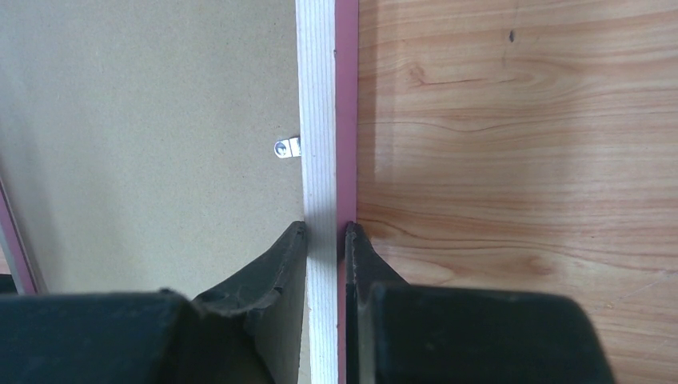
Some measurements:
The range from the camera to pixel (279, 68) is 15 cm.
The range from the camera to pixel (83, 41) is 20 cm.
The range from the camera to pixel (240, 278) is 9 cm.
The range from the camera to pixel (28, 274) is 33 cm.
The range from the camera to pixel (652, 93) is 10 cm.
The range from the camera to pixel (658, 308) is 11 cm.
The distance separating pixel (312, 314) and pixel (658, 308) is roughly 13 cm.
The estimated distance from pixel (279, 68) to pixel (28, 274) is 35 cm.
